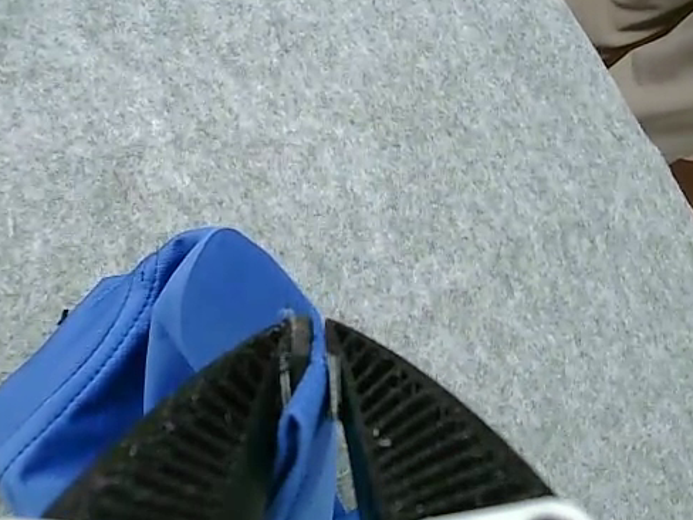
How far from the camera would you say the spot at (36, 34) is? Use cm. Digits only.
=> 30.9
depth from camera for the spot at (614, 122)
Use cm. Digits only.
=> 42.5
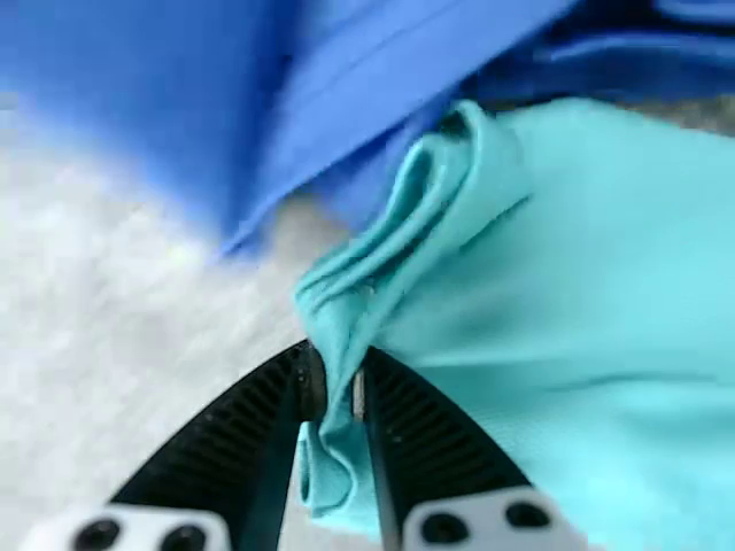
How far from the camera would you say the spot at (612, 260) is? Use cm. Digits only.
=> 13.0
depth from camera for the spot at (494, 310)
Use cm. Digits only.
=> 13.5
